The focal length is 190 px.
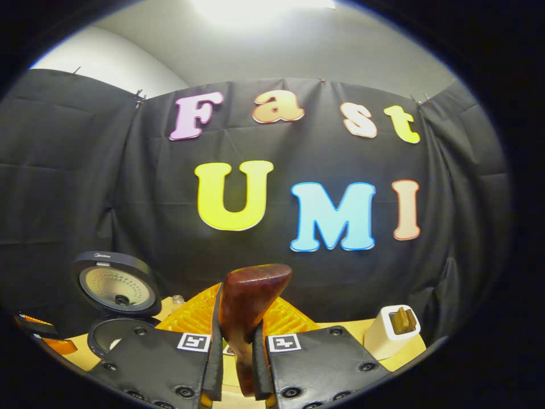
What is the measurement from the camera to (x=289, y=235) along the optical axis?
0.70m

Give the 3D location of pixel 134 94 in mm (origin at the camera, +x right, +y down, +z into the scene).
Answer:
(-1008, -1013, 855)

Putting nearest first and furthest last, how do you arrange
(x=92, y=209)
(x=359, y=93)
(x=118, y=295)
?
1. (x=118, y=295)
2. (x=92, y=209)
3. (x=359, y=93)

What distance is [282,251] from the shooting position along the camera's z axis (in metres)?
0.69

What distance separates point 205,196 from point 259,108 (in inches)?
21.25

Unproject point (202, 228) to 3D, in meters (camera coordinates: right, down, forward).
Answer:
(-0.318, 0.126, 0.786)

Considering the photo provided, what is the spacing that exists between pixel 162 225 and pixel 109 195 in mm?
451

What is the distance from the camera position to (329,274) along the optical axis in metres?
0.68

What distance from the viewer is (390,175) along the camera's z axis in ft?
2.43

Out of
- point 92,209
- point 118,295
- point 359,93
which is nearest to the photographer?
point 118,295

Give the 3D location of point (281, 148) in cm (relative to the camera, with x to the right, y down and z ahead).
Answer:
(4.6, -26.5, 73.8)

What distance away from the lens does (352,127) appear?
757mm

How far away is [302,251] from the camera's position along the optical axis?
691 mm

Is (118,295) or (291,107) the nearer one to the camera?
(118,295)

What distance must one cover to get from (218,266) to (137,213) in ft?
1.85

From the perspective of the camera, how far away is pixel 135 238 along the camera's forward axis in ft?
2.55

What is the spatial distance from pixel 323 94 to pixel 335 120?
204 mm

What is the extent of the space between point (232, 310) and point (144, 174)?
1044 mm

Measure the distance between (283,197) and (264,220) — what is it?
12.4 cm

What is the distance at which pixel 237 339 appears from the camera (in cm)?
7.8

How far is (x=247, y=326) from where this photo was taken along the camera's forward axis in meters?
0.07

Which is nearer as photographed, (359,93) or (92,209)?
(92,209)
